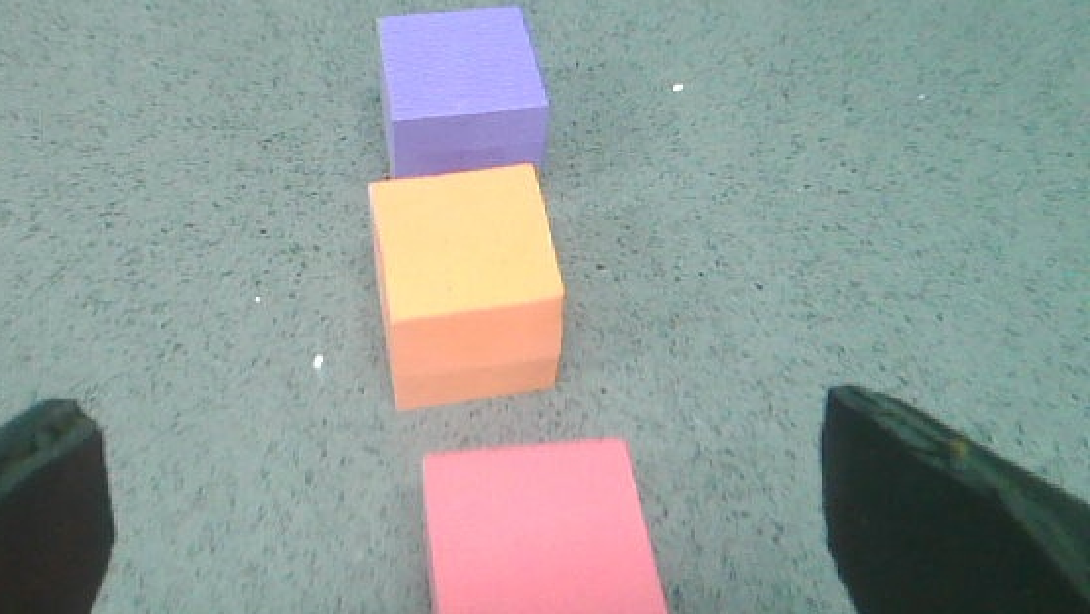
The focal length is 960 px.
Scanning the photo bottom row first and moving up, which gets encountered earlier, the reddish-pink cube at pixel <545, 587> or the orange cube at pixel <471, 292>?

The reddish-pink cube.

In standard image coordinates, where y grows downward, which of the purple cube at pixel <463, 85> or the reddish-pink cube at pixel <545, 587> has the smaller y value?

The purple cube.

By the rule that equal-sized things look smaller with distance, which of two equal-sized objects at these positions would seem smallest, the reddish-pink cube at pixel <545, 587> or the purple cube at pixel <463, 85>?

The purple cube.

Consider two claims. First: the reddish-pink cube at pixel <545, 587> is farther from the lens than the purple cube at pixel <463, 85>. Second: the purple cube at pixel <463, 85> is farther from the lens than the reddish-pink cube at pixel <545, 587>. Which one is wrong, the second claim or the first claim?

The first claim.

